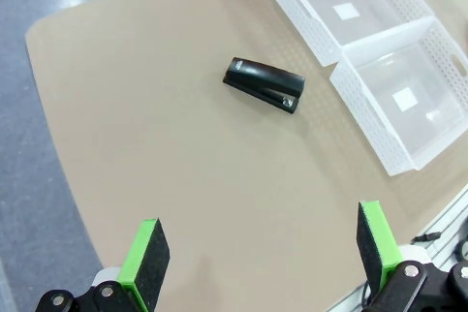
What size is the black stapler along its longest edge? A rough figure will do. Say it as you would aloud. four inches
